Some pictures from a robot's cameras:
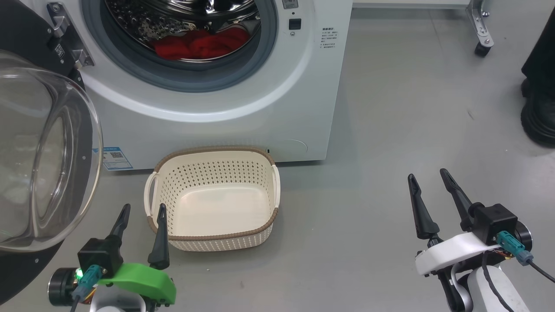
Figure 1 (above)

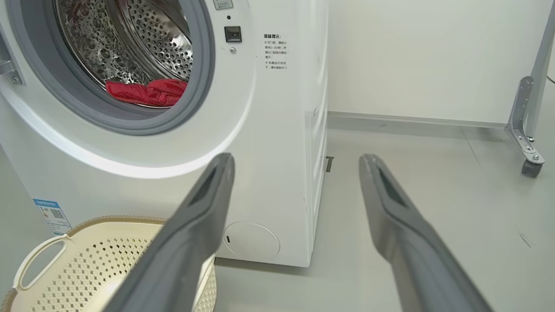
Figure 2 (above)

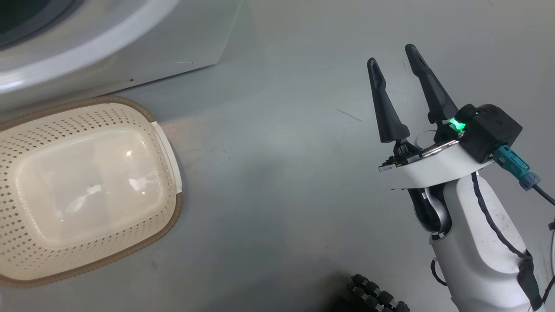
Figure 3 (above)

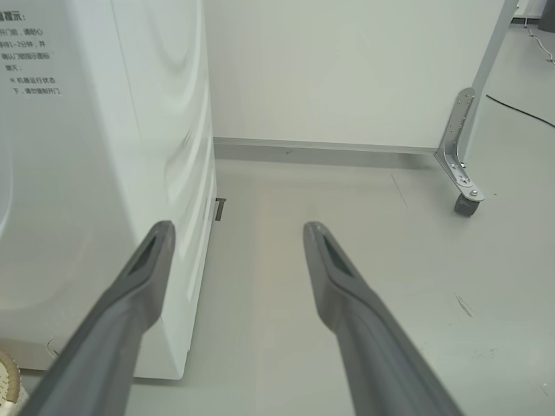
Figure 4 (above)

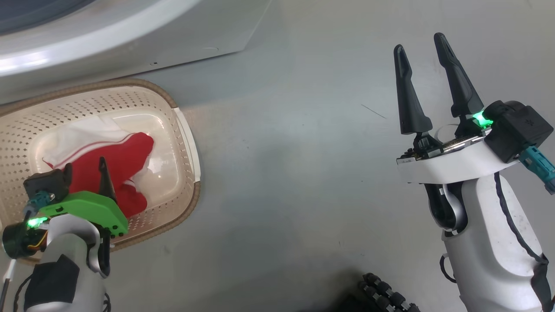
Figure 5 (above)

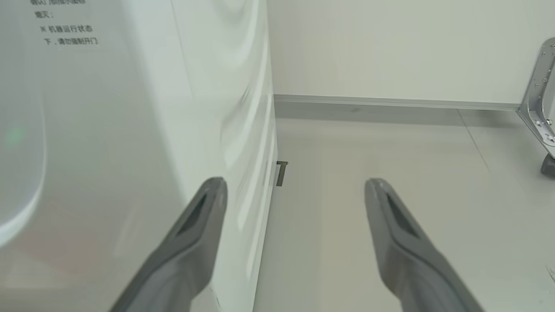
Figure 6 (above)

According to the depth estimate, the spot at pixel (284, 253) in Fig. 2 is fifty-eight centimetres from the camera.
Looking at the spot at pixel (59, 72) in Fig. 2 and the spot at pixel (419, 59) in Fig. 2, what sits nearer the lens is the spot at pixel (59, 72) in Fig. 2.
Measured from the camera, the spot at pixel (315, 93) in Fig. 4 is seventy-four centimetres away.
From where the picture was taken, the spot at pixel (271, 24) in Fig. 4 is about sixty-four centimetres away.
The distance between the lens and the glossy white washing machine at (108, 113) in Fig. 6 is twenty centimetres.
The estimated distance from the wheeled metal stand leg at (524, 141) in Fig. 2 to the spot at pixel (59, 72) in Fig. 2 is one hundred ten centimetres.
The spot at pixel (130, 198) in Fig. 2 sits fifty-eight centimetres from the camera.
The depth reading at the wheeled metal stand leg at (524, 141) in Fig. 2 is eighty-six centimetres.
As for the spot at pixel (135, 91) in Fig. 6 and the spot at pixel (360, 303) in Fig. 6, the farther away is the spot at pixel (360, 303) in Fig. 6.
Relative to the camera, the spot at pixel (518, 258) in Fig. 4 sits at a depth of sixty-nine centimetres.
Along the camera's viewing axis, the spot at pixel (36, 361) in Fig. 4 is thirty-seven centimetres out.
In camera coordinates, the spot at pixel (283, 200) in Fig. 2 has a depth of fifty-one centimetres.
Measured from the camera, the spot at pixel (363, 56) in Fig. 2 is ninety centimetres away.
